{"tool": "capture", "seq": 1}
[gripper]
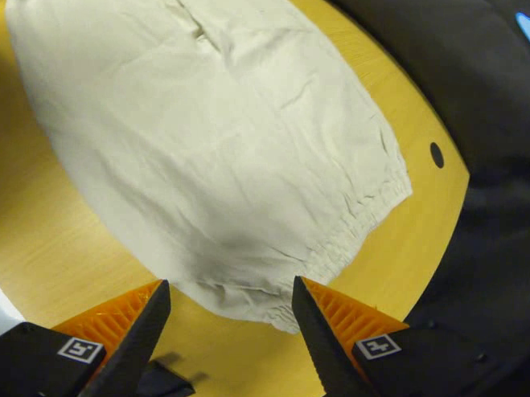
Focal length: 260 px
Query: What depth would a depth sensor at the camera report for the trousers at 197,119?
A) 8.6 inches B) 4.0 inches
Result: A
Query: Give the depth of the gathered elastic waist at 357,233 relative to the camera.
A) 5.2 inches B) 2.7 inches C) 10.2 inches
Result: C
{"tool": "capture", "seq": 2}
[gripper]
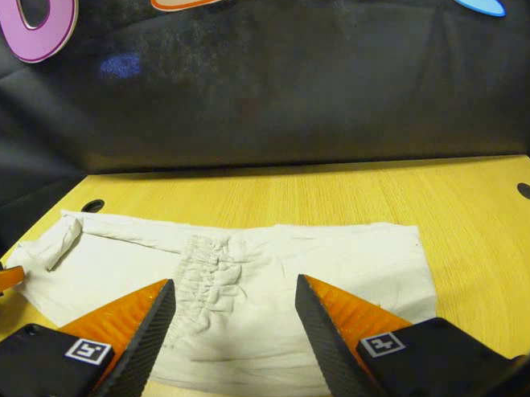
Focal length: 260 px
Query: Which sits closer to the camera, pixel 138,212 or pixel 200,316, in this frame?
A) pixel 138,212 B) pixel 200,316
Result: B
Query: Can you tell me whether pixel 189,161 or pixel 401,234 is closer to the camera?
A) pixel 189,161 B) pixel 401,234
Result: B
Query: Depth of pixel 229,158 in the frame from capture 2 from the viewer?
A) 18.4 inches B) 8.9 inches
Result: A
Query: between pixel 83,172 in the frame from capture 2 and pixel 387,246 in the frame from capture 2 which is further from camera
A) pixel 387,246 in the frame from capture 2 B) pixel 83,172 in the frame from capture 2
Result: B
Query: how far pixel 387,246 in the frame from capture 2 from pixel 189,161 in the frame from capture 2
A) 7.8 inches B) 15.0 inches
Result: B
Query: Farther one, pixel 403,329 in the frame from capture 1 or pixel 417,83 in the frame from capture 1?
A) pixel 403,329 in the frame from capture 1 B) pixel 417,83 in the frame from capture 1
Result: B
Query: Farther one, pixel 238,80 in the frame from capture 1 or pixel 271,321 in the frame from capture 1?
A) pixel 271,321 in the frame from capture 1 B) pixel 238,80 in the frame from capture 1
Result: B
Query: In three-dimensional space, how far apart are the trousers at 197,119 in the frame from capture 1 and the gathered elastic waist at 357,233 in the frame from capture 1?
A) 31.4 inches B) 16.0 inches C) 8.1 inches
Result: C
